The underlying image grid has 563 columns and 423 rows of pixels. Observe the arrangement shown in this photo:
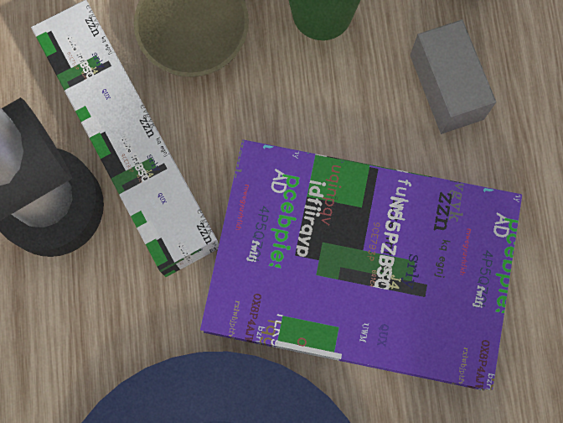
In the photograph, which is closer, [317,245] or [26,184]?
[26,184]

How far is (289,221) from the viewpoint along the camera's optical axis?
62.0 centimetres

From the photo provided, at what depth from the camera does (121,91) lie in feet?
2.066

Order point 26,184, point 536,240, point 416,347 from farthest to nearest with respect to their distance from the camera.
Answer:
point 536,240
point 416,347
point 26,184

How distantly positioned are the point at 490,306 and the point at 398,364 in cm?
7.5

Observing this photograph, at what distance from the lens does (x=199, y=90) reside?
668mm

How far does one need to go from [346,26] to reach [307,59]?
38 millimetres

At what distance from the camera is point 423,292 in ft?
1.998

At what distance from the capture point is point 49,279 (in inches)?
25.14

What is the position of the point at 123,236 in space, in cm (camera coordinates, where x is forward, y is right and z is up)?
(64.5, -11.5, -1.8)

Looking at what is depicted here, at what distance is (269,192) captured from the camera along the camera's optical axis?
2.047ft

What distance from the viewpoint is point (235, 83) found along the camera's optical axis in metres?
0.669

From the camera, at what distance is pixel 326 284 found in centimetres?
61.0

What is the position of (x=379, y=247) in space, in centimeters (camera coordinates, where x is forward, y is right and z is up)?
(61.6, 6.8, -2.5)

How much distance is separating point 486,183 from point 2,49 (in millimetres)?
379

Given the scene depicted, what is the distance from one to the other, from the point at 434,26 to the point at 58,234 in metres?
0.321

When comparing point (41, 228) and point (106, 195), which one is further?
point (106, 195)
